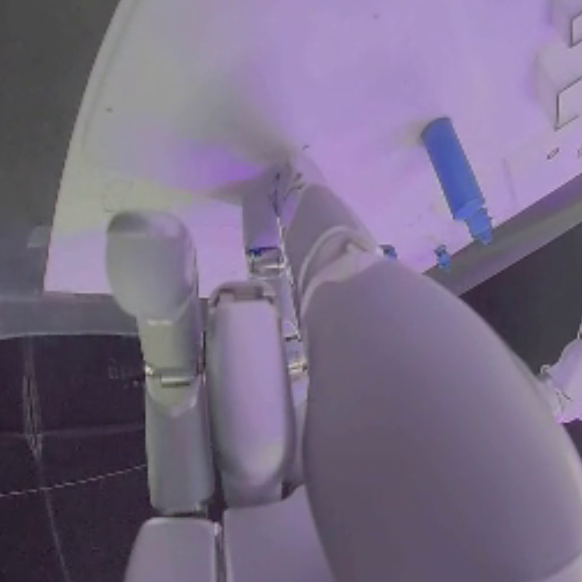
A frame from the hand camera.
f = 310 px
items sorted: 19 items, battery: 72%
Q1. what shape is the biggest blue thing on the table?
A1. it's a long cylinder that narrows at one end.

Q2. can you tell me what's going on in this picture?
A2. a grey robotic hand is reaching over a pale, purple-tinted table with a blue tube-like object and a couple of small blue pieces on it.

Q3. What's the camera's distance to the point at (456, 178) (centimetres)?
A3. 11.8 centimeters

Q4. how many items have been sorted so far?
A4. 19 items

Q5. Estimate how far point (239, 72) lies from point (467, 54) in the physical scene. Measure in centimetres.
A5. 9.7 centimeters

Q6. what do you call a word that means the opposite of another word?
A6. an antonym

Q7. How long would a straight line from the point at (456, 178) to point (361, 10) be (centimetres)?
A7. 6.9 centimeters

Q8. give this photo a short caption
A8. a grey robot hand hovers over a pale table with a blue tube-shaped item on it.

